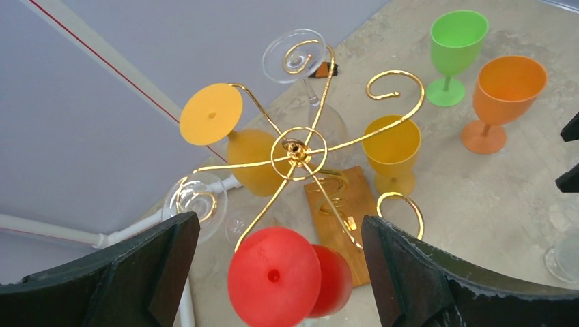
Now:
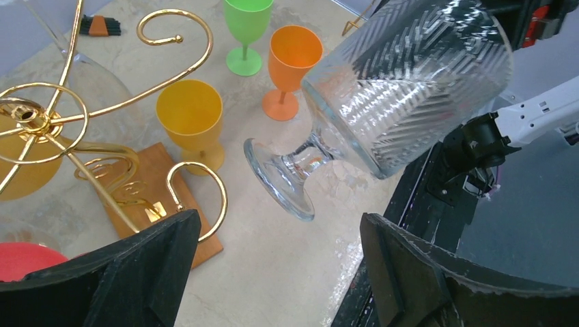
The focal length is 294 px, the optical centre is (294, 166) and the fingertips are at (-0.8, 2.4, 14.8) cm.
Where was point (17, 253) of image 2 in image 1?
[288, 239]
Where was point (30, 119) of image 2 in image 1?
[297, 152]
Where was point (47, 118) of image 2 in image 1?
[304, 151]
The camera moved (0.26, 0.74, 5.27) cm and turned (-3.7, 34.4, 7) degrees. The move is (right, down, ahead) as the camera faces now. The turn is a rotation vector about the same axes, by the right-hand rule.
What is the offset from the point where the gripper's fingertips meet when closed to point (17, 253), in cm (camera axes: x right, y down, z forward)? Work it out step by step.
Same point in image 1: (288, 239)
Lens distortion: small
Without the rotation = (288, 239) rotated by (3.7, -34.4, -7) degrees = (97, 245)
Shift in x = 97 - 17 = 80 px
Pixels from centre = 97 - 294 = -197 px
Depth = (focal length * move right - pixels from centre * move ahead) / shift = (294 * 0.26 - (-197) * 5.27) / 80 = (76.44 - (-1038.19)) / 80 = 1114.63 / 80 = 13.9 cm
Right of the camera = (x - centre x) * depth / focal length = (17 - 294) * 13.9 / 294 = -13.1 cm
Down from the camera = (y - centre y) * depth / focal length = (253 - 166) * 13.9 / 294 = 4.1 cm
From the fingertips = (right, down, depth) - fingertips = (-13.1, 4.1, 13.9) - (-0.8, 2.4, 14.8) = (-12.3, 1.7, -0.9) cm
Between the fingers? no
